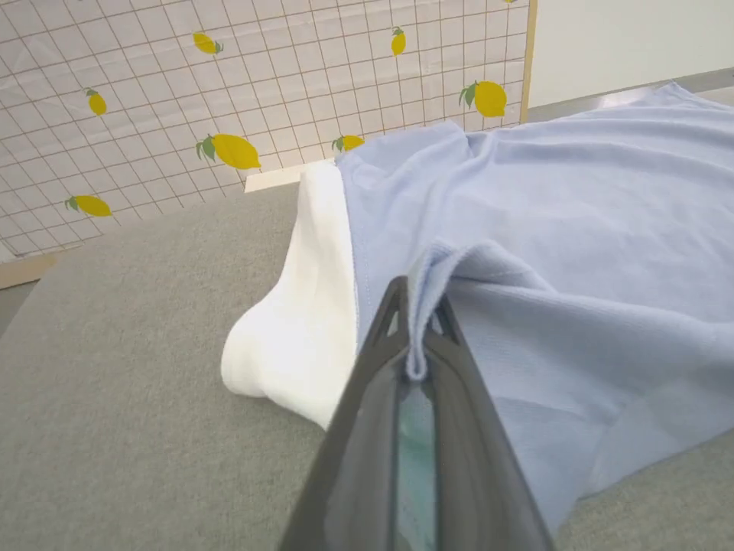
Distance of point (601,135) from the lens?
It's 33.3 cm away.

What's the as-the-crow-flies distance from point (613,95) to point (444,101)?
65.1 cm

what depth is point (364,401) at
The camera is 6.9 cm from point (364,401).

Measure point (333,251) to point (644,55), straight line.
Best guess: 130.2 cm.

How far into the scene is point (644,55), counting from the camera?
That's 99.8 cm.

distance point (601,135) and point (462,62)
Approximately 55.9 cm.

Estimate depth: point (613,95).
Looks like 106.7 cm.

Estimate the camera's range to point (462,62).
78.2 cm or so.

